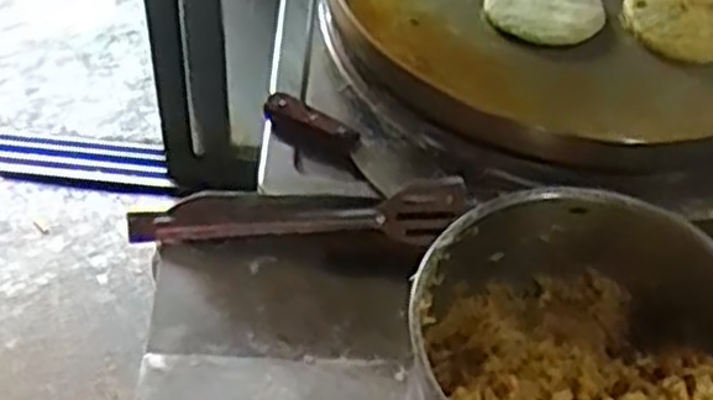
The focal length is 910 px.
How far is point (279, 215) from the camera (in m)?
0.658
